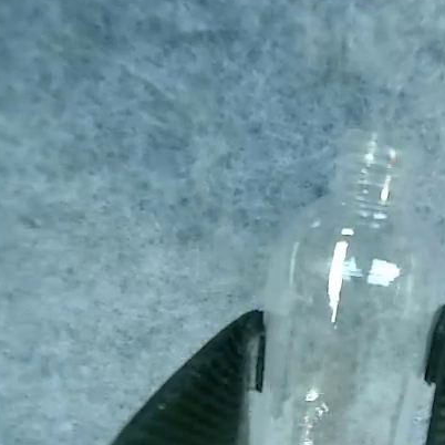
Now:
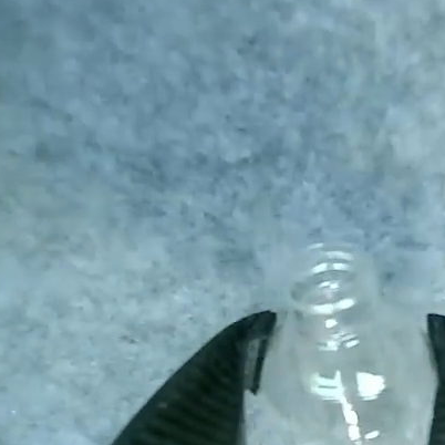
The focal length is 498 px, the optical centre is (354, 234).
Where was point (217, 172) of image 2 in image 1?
[164, 40]
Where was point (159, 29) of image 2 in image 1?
out of view
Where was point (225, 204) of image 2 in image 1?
[164, 78]
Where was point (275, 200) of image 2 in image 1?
[218, 85]
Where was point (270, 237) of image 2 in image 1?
[205, 126]
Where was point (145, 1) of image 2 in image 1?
out of view
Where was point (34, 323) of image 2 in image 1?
out of view
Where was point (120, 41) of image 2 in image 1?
out of view
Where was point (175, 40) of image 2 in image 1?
out of view
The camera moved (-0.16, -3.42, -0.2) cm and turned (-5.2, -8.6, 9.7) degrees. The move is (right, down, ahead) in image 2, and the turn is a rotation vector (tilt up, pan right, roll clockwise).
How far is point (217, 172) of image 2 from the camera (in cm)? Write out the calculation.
In image 1: (164, 40)
Lens distortion: small
Without the rotation = (164, 40) rotated by (5.2, 8.6, -9.7) degrees = (207, 26)
Disparity in y = 26 − 172 = -146 px
Pixels from centre = 26 − 234 = -208 px
Depth = (focal length × move down − pixels from centre × move ahead) / disparity = (498 × (-3.42) − (-208) × (-0.2)) / (-146) = (-1703.16 − 41.6) / (-146) = -1744.76 / (-146) = 12.0 cm
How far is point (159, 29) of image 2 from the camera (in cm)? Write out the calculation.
In image 1: out of view, so can't triangulate
Depth by eye ≈ 10.6 cm
